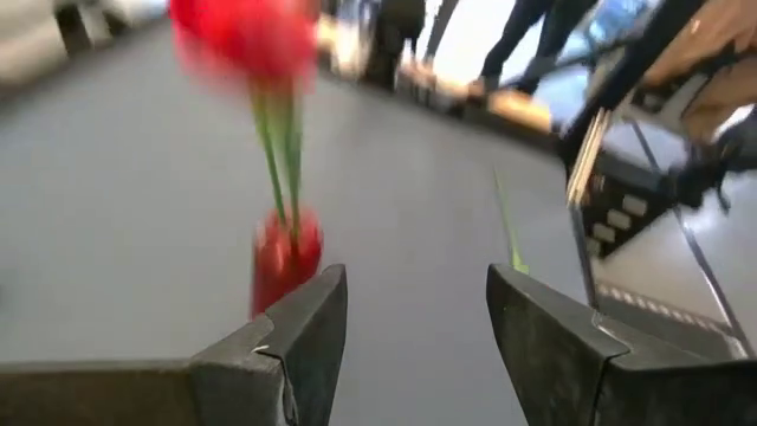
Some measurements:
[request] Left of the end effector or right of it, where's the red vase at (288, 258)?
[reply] Hmm, left.
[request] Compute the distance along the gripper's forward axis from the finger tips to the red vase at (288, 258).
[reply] Roughly 14.6 cm ahead of the tips.
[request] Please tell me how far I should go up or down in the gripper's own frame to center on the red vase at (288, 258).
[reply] Go 6.4 cm down.
